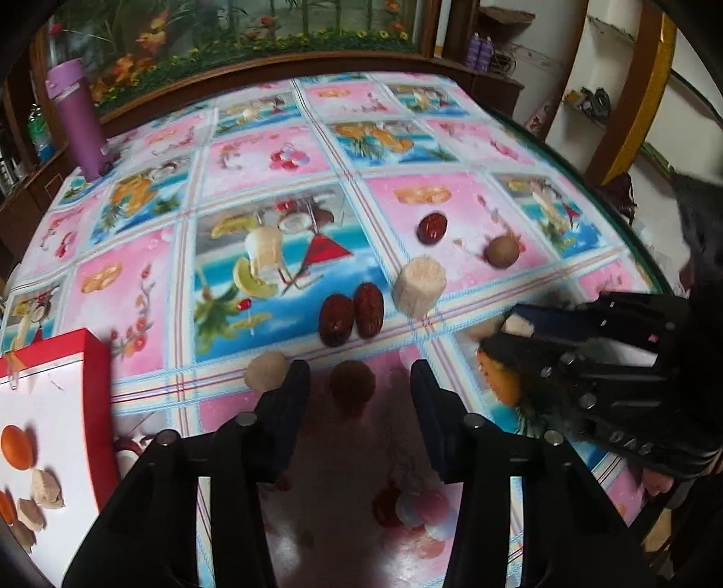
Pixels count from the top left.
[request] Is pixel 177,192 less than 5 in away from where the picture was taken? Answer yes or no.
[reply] No.
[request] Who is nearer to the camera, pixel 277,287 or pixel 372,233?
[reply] Pixel 277,287 is in front.
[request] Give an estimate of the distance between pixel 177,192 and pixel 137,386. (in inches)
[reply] That's roughly 7.1 in.
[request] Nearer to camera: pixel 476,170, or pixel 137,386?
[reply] Pixel 137,386 is the nearer one.
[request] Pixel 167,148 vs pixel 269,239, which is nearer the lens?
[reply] Pixel 269,239 is closer.
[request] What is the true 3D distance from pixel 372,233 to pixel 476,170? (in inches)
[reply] About 6.3 in apart.
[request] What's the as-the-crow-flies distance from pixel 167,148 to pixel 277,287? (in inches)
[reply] They're about 12.1 in apart.
